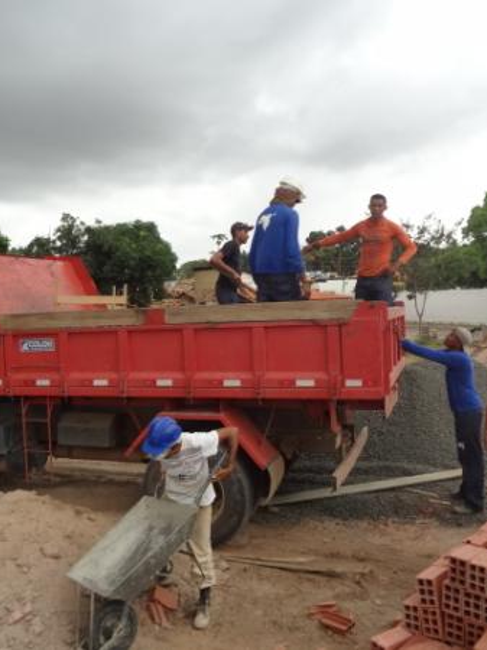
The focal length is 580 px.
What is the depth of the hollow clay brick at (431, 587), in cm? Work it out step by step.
Edge pixels: (434, 563), (434, 606)
Actual size ≈ 23.8 cm
Size in the image = 606 - 563 = 43 px
Distance from the camera = focal length · actual size / size in the image = 580 · 23.8 / 43 = 321.0 cm
